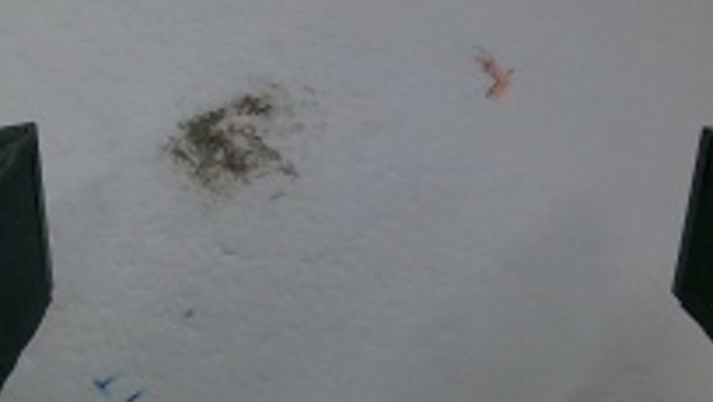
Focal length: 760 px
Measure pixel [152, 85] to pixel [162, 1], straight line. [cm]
2.3 centimetres
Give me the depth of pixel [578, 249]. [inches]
5.5 inches
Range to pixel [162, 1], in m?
0.155 metres
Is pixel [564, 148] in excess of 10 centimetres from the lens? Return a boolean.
true
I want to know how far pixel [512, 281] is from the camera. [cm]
13.5 centimetres
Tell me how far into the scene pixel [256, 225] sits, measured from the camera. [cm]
13.2 centimetres
